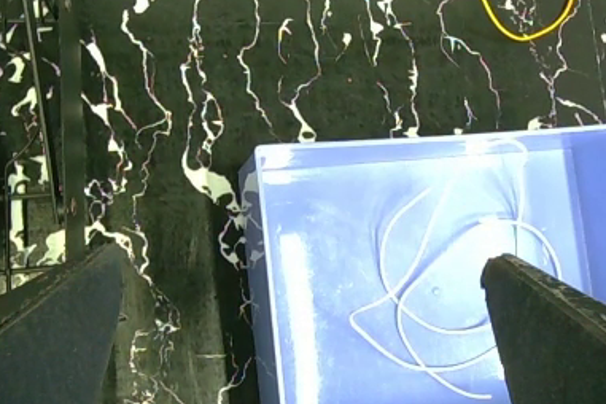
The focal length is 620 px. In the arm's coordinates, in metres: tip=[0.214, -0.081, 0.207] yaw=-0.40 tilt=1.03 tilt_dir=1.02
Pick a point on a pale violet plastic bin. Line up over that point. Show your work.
Pale violet plastic bin: at (441, 142)
Spot straight below the gripper: (219, 272)
Error right in the picture ≈ 0.099 m
Error up in the picture ≈ 0.065 m
Picture right, in the arm's axes = (cos(yaw), sin(yaw)) = (cos(-0.40), sin(-0.40)) = (0.921, -0.389)
Picture up, in the arm's axes = (-sin(yaw), cos(yaw)) = (0.389, 0.921)
Move = error right × picture right + error up × picture up = 0.099 × (0.921, -0.389) + 0.065 × (0.389, 0.921) = (0.116, 0.021) m
New position = tip + move = (0.214, -0.081) + (0.116, 0.021) = (0.330, -0.060) m
Distance to move = √(0.116² + 0.021²) = 0.118 m
Lined up before the move (within 0.02 m)? 0.118 ≥ 0.02, so no
